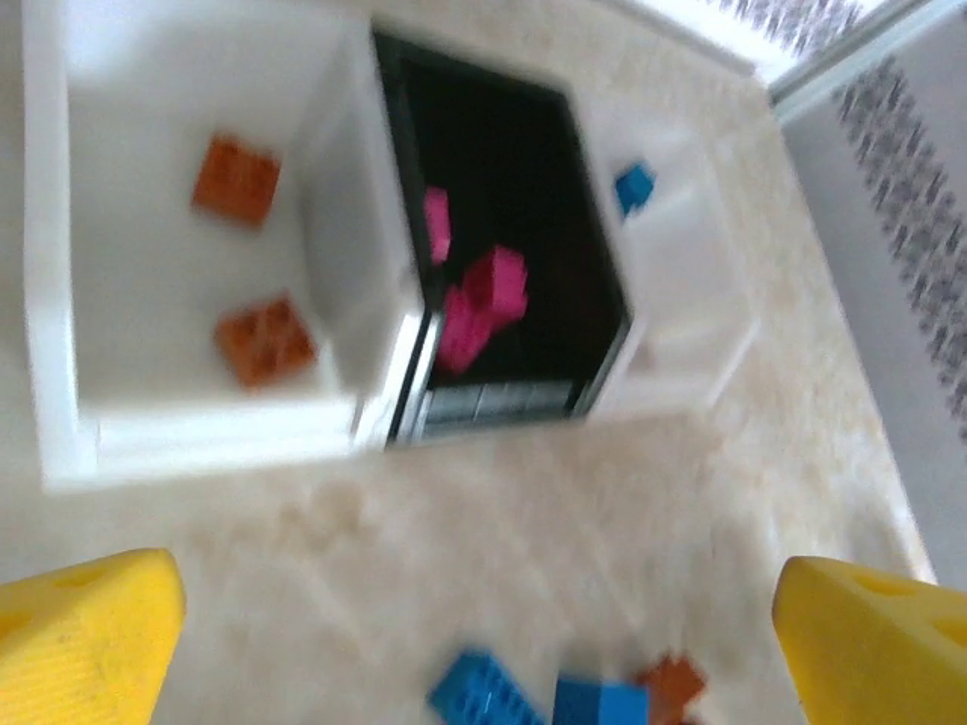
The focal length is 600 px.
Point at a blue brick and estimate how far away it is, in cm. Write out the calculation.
Position in the image: (582, 703)
Opposite edges: (555, 700), (647, 700)
Size in pixels = 647 - 555 = 92 px
Real size ≈ 4.5 cm
Distance from the camera = focal length · real size / size in pixels = 600 · 4.5 / 92 = 29.3 cm
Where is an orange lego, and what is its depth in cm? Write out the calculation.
Position in the image: (239, 174)
Opposite edges: (225, 216), (250, 148)
Size in pixels = √((250 - 225)² + (216 - 148)²) = 72 px
Real size ≈ 3.3 cm
Distance from the camera = focal length · real size / size in pixels = 600 · 3.3 / 72 = 27.5 cm
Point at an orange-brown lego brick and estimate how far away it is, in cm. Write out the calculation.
Position in the image: (266, 346)
Opposite edges: (227, 360), (302, 323)
Size in pixels = √((302 - 227)² + (360 - 323)²) = 84 px
Real size ≈ 3.4 cm
Distance from the camera = focal length · real size / size in pixels = 600 · 3.4 / 84 = 24.3 cm
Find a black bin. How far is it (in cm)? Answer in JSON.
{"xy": [481, 135], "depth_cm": 34.0}
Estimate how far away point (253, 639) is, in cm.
23.1
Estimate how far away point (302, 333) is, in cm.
25.9
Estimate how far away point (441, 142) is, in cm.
33.6
